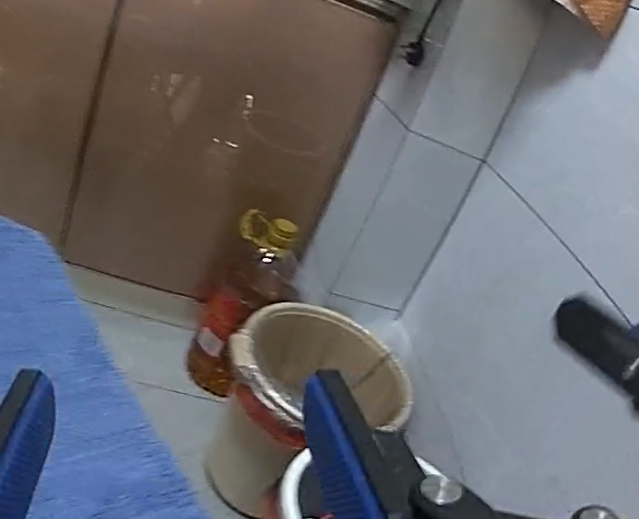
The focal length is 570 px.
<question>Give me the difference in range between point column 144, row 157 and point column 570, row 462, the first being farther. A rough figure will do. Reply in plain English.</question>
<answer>About 41 centimetres further away.</answer>
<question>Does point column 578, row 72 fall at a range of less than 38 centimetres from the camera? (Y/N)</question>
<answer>N</answer>
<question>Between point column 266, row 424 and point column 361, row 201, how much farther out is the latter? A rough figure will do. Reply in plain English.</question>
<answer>by 21 centimetres</answer>
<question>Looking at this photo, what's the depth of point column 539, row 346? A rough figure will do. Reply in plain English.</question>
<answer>Around 65 centimetres.</answer>
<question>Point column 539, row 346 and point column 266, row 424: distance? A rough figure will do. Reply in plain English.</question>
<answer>Looks like 36 centimetres.</answer>
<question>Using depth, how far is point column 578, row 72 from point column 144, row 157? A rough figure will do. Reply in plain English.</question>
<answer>About 73 centimetres, straight-line.</answer>
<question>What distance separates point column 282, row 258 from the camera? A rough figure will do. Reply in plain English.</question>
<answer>Its depth is about 100 centimetres.</answer>
